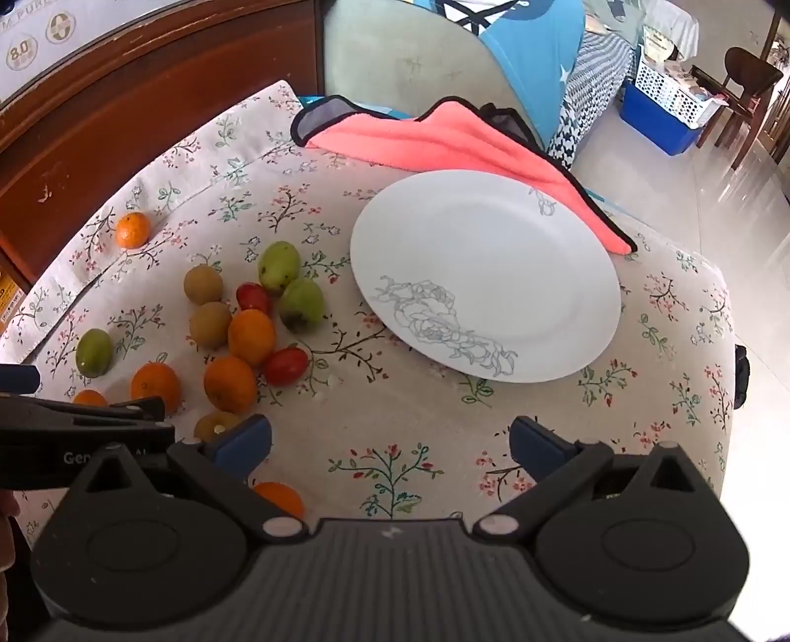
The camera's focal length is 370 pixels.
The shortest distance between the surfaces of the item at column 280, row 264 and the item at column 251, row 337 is 2.6 cm.
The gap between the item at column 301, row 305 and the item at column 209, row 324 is 3.2 cm.
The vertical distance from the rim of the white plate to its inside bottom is 1.3 cm.
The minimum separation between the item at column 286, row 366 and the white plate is 4.9 cm.
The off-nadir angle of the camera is 33 deg.
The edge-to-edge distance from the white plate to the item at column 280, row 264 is 3.5 cm.
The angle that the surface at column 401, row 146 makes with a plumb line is 34 deg.
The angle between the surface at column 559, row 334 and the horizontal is 18 deg.
